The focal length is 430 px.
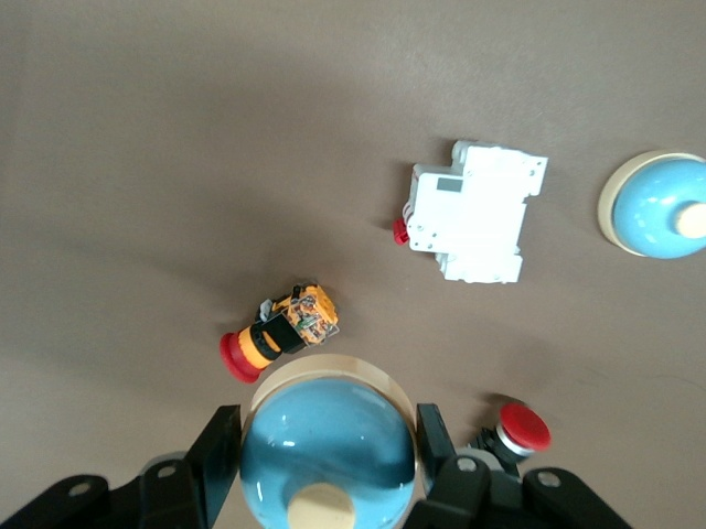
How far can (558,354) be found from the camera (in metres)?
0.307

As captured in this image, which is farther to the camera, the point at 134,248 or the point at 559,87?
the point at 134,248

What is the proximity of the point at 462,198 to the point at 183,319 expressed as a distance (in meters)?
0.210

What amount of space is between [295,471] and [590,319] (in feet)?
0.816

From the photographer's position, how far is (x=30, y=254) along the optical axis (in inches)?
11.42

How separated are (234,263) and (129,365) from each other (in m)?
0.122

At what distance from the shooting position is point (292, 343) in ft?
0.907

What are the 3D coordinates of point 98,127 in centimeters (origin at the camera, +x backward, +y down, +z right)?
(-25.7, -8.5, -15.6)

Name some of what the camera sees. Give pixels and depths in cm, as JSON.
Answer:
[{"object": "blue dome bell", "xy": [327, 447], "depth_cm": 12.9}, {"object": "red push button", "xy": [515, 428], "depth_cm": 29.6}]

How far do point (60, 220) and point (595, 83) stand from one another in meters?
0.342

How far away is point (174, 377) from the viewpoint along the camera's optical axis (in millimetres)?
325

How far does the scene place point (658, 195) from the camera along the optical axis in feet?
0.769

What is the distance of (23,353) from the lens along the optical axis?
0.320 metres

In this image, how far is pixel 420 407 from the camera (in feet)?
0.492

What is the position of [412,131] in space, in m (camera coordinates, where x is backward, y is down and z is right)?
(-0.253, -0.080, 0.033)

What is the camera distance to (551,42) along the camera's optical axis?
23.3cm

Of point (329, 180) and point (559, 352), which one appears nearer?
point (329, 180)

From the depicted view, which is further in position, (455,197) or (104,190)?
(104,190)
